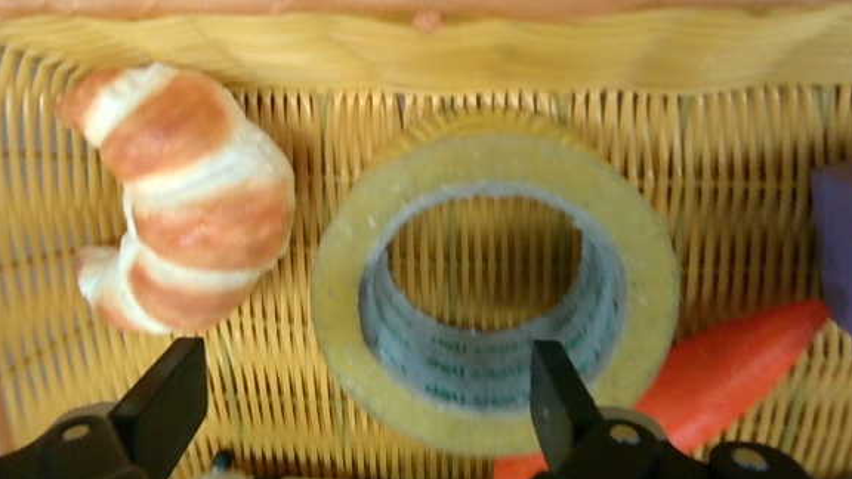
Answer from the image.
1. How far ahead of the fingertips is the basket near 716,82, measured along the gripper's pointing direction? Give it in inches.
1.4 in
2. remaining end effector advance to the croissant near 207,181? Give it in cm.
2.0 cm
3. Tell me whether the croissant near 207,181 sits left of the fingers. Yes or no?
Yes
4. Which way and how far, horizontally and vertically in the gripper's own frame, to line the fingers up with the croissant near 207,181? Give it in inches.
2.0 in to the left and 2.1 in up
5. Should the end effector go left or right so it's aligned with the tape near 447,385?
Right
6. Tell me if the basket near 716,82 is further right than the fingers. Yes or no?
Yes
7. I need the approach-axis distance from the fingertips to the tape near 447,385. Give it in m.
0.034 m
